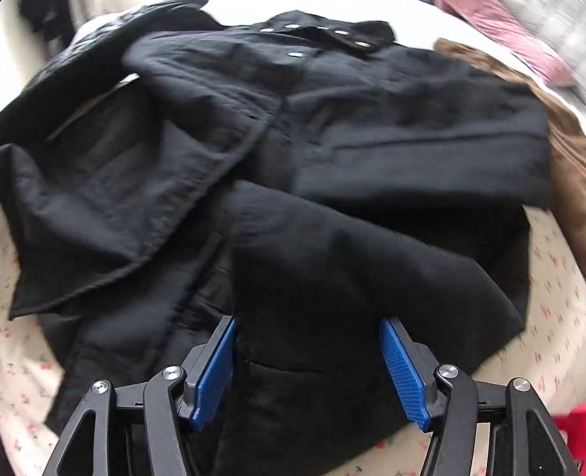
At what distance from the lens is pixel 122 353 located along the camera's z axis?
0.403ft

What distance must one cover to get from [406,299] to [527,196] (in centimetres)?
12.0

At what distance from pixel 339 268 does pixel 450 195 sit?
0.092 meters

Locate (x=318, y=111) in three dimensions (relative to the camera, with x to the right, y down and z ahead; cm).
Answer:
(2.2, -11.6, 22.5)

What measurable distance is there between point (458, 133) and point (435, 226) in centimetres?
8.4

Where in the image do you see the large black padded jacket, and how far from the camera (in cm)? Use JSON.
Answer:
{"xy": [310, 172], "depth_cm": 18.0}

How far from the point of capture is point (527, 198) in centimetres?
12.5

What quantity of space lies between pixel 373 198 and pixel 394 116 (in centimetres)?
9.7

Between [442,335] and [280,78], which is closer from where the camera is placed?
[442,335]

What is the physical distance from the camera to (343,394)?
0.117 metres

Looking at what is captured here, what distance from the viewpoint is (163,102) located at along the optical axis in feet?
0.705

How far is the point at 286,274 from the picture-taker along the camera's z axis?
0.345 feet

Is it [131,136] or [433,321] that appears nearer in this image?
[433,321]

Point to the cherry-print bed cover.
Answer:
(561, 293)

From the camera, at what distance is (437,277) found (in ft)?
0.367

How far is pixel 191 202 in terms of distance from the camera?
173 millimetres

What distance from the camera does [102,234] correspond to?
0.522 feet

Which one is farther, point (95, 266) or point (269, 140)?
point (269, 140)

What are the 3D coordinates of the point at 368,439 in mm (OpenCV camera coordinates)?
(43, 119, 120)
